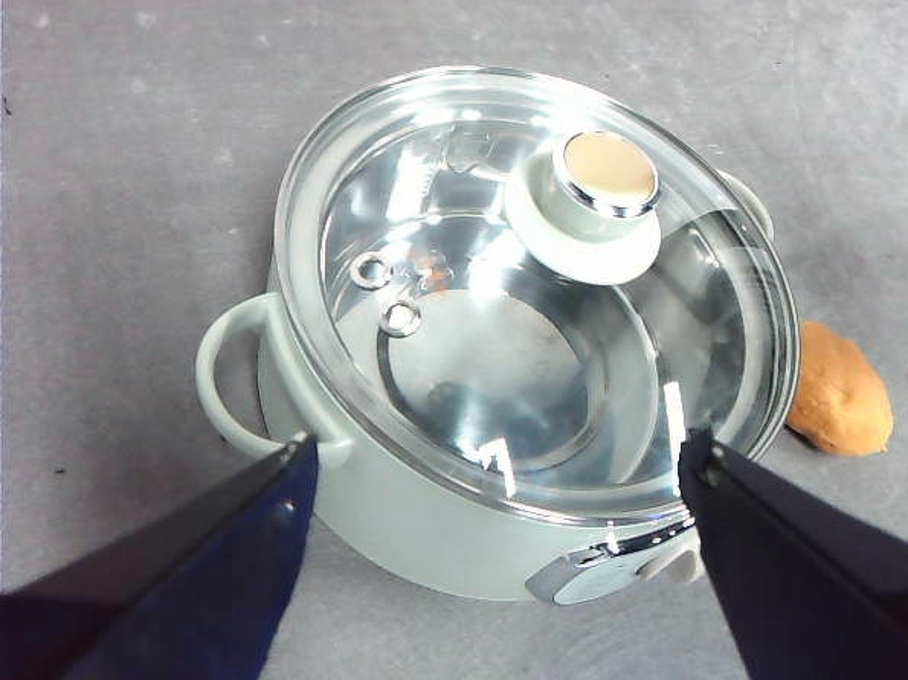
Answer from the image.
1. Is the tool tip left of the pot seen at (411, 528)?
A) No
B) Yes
A
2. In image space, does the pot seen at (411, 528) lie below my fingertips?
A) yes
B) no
A
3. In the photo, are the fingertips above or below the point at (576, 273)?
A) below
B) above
A
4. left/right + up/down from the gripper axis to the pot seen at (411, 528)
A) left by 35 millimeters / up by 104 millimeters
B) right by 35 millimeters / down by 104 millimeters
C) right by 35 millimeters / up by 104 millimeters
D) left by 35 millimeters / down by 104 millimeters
D
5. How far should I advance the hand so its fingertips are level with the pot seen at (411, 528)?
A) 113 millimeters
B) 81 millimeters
A
